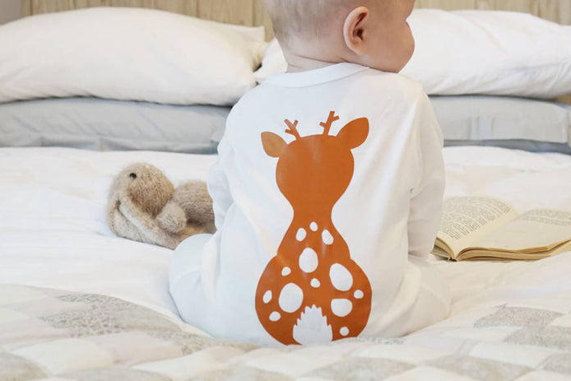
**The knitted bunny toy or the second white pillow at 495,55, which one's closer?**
the knitted bunny toy

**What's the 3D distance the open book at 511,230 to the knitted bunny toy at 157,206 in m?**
~0.46m

